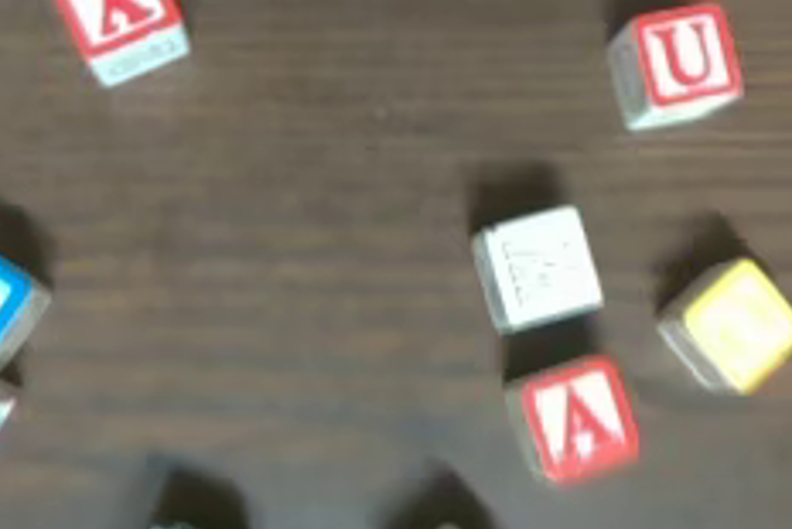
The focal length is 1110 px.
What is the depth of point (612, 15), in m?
0.376
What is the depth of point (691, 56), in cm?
34.6
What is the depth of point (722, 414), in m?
0.369
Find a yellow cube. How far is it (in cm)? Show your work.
Pixel: (735, 329)
Edge pixels: (694, 284), (772, 370)
Apparent span = √((772 - 694)² + (370 - 284)²) = 116 px
Physical span ≈ 3.6 cm
Distance from the camera = focal length × physical span / apparent span = 1110 × 3.6 / 116 = 34.4 cm
